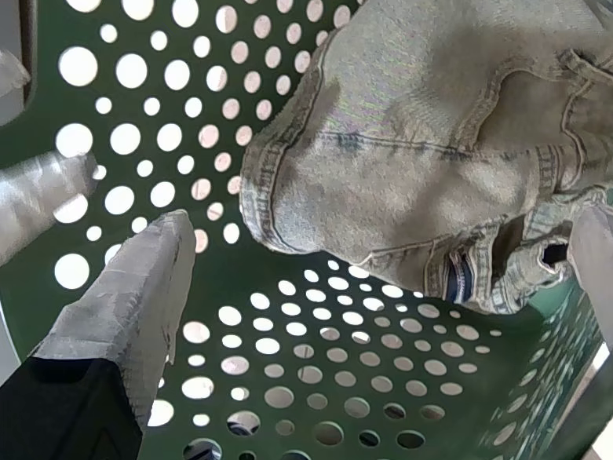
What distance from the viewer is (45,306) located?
1.001 feet

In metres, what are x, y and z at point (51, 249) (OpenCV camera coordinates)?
(-0.150, 0.012, 0.308)

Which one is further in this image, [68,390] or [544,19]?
[544,19]

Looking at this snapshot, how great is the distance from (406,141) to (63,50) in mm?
205

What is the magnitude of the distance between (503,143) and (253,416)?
23.4 centimetres

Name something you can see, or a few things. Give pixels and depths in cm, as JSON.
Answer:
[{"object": "clothes", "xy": [433, 118], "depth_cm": 33.3}]

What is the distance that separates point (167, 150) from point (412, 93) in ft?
0.540

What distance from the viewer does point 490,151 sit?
330 millimetres

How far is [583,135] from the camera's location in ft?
1.109

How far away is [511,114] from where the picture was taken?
0.340 m

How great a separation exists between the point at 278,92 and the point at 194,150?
0.081 meters

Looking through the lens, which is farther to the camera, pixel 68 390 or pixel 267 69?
pixel 267 69

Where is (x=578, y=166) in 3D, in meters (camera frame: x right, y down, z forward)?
(0.176, -0.041, 0.314)

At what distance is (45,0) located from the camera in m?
0.254

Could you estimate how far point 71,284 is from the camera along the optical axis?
1.045 ft

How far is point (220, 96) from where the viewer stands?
1.164 ft

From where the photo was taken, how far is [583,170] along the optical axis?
0.314 metres
